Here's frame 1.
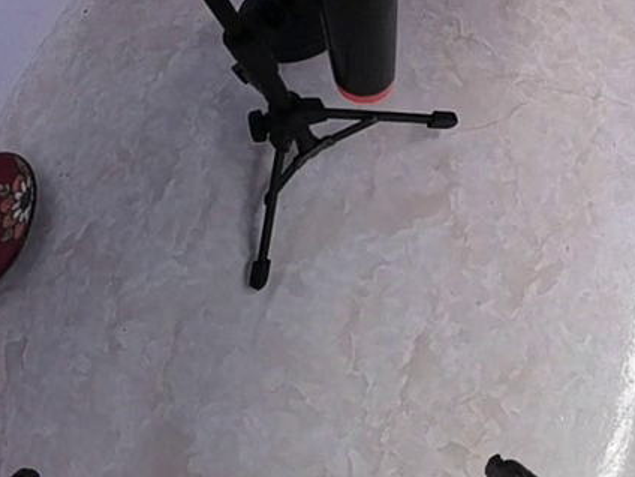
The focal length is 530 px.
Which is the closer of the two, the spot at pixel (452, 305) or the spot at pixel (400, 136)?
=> The spot at pixel (452, 305)
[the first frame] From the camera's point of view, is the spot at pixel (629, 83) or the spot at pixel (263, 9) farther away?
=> The spot at pixel (263, 9)
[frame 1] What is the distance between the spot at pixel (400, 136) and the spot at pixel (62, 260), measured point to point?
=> 0.311 meters
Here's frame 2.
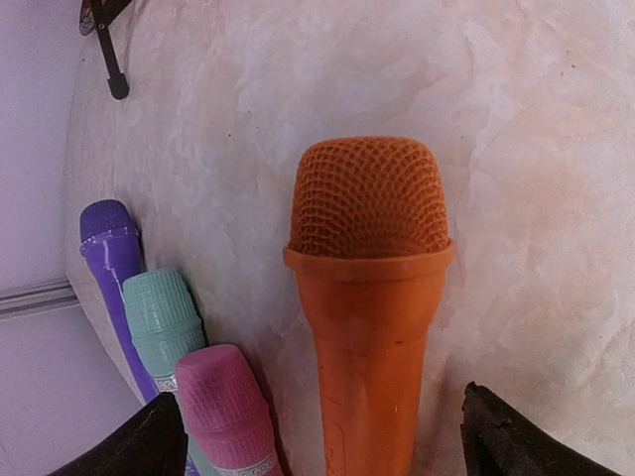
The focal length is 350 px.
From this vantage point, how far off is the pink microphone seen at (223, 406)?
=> 0.150 meters
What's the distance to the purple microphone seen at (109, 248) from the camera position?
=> 0.219 meters
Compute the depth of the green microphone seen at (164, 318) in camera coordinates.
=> 0.179 meters
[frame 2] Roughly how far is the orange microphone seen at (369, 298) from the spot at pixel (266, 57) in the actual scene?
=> 0.130 meters
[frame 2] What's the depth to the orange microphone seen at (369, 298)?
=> 0.080 meters
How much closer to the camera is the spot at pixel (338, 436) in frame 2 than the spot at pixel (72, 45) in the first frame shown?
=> 0.451 meters
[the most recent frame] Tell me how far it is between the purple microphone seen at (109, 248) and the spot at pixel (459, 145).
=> 0.228 meters
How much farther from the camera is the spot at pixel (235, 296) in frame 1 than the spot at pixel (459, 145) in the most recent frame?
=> 0.281 meters
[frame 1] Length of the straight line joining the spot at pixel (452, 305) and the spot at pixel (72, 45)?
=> 0.507 meters
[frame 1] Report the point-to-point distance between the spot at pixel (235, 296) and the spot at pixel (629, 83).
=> 0.369 meters
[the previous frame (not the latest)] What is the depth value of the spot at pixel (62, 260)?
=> 0.435 meters
